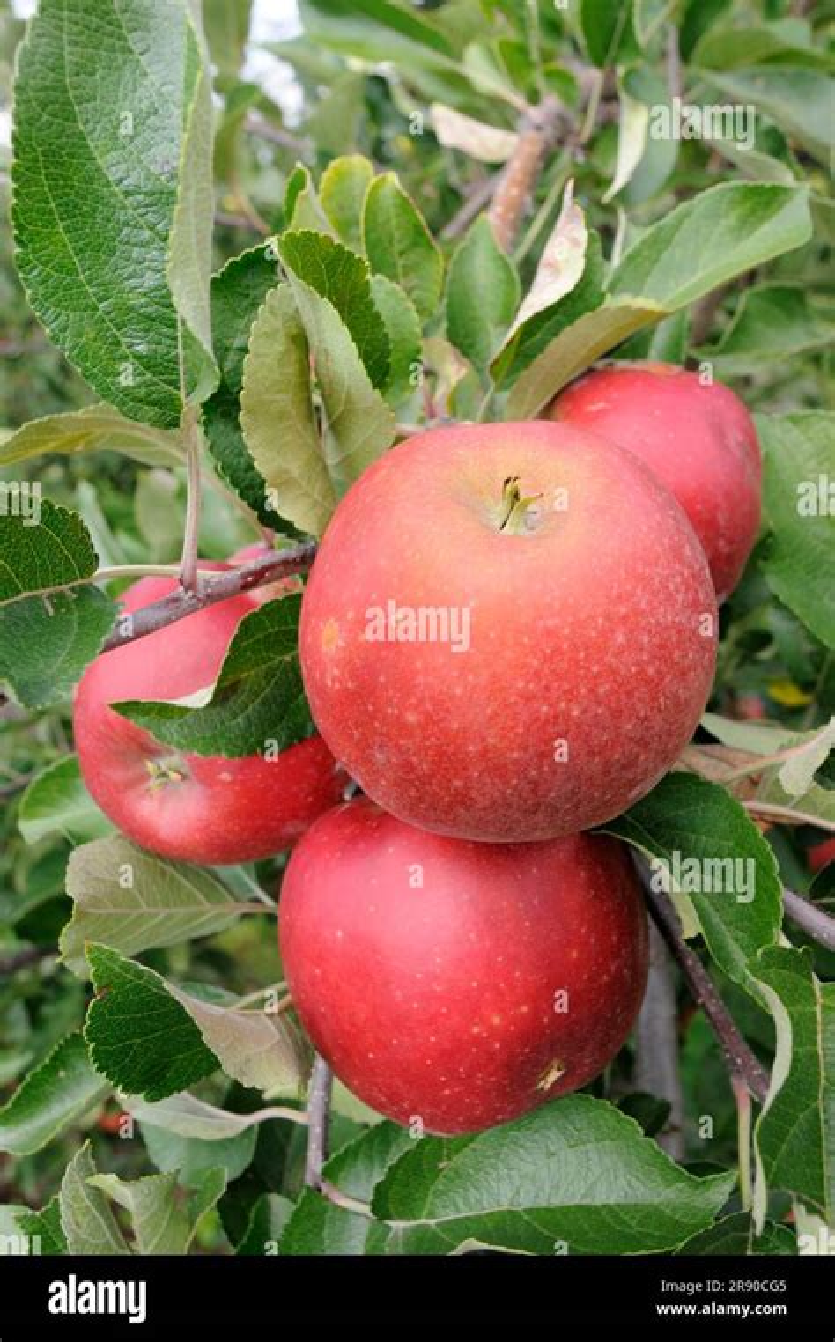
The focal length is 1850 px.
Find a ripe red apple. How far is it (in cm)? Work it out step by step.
Location: (508, 629)
Endpoints: (465, 837), (550, 425)
Span in the image = √((550 - 465)² + (837 - 425)²) = 421 px
Actual span ≈ 7.5 cm
Distance from the camera = focal length × actual span / span in the image = 1850 × 7.5 / 421 = 33.0 cm
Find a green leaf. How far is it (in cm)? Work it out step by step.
Location: (548, 1187)
Endpoints: (376, 1191), (731, 1184)
Span in the image = √((731 - 376)² + (1191 - 1184)²) = 355 px
Actual span ≈ 7.3 cm
Distance from the camera = focal length × actual span / span in the image = 1850 × 7.3 / 355 = 38.0 cm
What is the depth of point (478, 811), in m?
0.329
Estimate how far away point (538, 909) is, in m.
0.363
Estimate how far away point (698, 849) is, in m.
0.364
